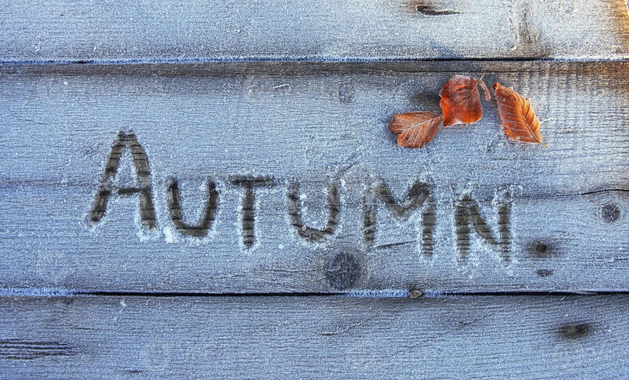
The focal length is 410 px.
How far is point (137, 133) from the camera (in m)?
0.297
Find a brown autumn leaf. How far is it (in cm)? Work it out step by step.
Location: (517, 115)
Opposite edges: (496, 82), (546, 147)
Size in the image = √((546 - 496)² + (147 - 82)²) = 82 px
Real size ≈ 5.9 cm
Depth = focal length × real size / size in the image = 410 × 5.9 / 82 = 29.5 cm
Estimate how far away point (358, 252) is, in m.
0.294
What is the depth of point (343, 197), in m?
0.294
